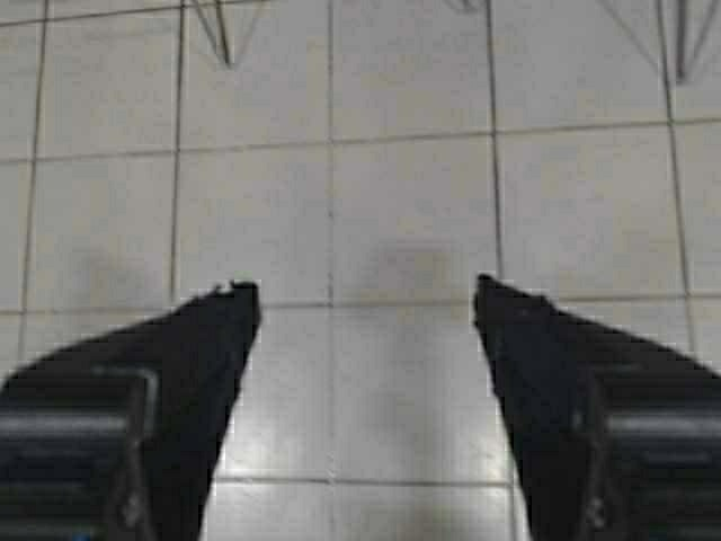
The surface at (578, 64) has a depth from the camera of 116.3 cm.
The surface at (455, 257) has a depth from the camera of 112.9 cm.
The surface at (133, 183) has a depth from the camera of 122.7 cm.
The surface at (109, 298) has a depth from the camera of 119.6 cm.
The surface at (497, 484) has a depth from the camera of 104.7 cm.
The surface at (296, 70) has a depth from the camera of 122.9 cm.
